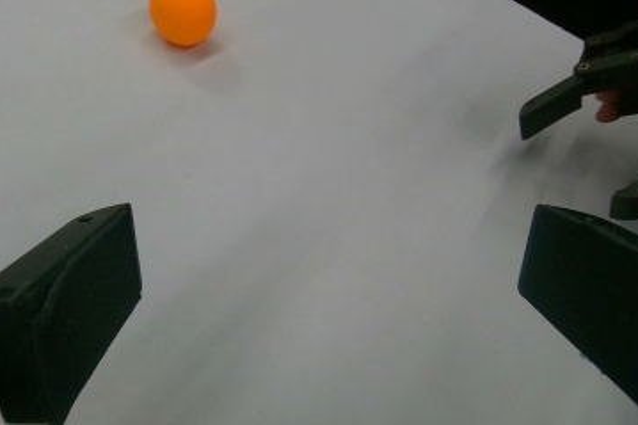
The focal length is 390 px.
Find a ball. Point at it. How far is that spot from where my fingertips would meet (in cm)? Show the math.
Where the fingertips would meet: at (322, 218), depth ≈ 11.2 cm
Ball: at (183, 20), depth ≈ 22.6 cm
Ahead = object depth - fingertip depth = 22.6 - 11.2 = 11.4 cm
Right of the fingertips ≈ -7.1 cm
Down from the fingertips ≈ -11.5 cm
Straight-line distance = √(ahead² + right² + down²) = √(11.4² + (-7.1)² + (-11.5)²) = 17.7 cm
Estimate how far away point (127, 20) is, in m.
0.25
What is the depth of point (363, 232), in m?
0.21
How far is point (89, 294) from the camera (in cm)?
7.3
